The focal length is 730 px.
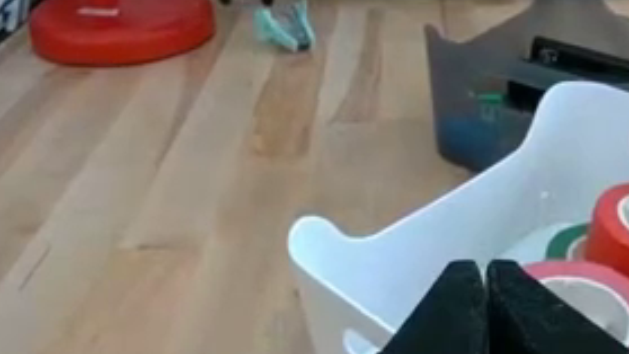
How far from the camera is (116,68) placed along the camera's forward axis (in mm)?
598

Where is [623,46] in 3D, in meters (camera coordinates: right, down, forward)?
(0.251, -0.107, 0.566)

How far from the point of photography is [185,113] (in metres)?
0.523

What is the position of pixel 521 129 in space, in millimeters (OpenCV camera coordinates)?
(125, -29, 430)

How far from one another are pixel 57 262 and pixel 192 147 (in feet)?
0.404

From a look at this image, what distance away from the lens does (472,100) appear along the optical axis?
45.4cm

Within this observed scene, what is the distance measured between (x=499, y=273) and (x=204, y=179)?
0.361 m

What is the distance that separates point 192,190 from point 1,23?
33.7 cm

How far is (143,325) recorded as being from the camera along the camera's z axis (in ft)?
1.126

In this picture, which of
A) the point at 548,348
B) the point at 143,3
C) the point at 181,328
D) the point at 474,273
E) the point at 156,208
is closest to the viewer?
the point at 548,348

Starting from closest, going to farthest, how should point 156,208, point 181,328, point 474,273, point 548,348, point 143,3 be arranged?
point 548,348
point 474,273
point 181,328
point 156,208
point 143,3

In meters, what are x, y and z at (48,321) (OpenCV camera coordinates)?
(-0.117, 0.065, 0.350)

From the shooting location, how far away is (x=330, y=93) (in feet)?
1.778

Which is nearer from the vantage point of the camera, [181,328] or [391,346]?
[391,346]

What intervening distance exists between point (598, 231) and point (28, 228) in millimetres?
295

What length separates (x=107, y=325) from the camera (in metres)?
0.345

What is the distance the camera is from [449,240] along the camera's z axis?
30.1cm

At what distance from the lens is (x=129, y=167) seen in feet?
1.530

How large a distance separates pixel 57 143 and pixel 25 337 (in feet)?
0.601

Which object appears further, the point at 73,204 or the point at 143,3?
the point at 143,3

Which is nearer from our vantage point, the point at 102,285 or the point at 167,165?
the point at 102,285

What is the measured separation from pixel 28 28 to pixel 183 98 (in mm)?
174

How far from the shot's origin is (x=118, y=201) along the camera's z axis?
1.425 ft
